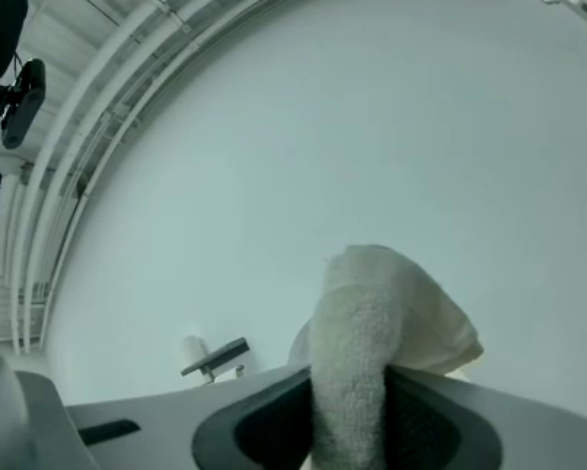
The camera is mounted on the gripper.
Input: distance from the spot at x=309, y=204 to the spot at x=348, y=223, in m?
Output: Roughly 0.147 metres in a straight line.
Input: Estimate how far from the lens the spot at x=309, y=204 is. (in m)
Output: Roughly 0.714 metres from the viewpoint.
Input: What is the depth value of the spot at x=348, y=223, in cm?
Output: The camera is 64.7 centimetres from the spot at x=348, y=223.
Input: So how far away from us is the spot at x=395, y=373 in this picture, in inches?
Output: Maybe 3.0 inches.
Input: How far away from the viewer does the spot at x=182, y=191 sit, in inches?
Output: It's 39.2 inches away.
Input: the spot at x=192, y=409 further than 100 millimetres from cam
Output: no
